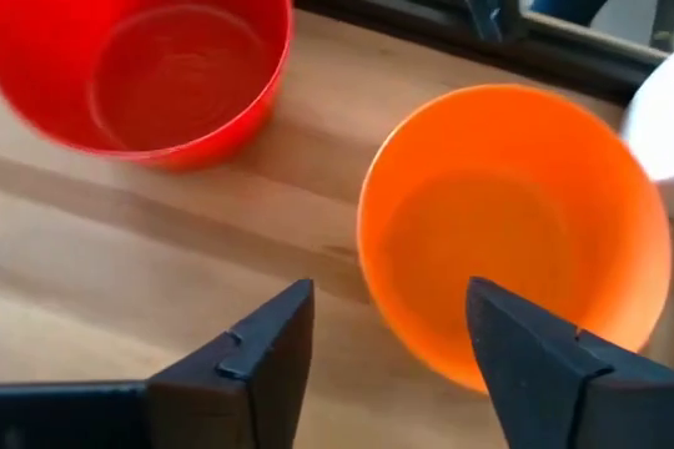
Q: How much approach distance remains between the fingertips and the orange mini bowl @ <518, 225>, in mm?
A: 94 millimeters
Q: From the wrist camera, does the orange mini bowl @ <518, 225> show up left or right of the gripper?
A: Right
